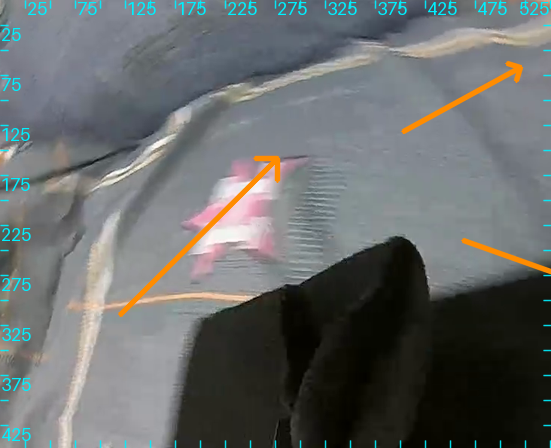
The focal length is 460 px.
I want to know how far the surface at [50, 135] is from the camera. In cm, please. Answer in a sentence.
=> It's roughly 53.9 centimetres from the lens.
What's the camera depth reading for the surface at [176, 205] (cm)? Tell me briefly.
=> Looks like 30.5 centimetres.
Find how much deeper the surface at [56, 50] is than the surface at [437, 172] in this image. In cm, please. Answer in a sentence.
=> Depth difference is 27.7 centimetres.
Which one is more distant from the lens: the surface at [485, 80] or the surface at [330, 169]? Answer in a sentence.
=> It would be the surface at [330, 169].
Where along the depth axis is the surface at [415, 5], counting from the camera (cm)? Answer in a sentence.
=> It's about 29.9 centimetres away.
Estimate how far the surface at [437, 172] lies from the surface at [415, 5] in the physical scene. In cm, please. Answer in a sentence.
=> My estimate is 19.1 centimetres.
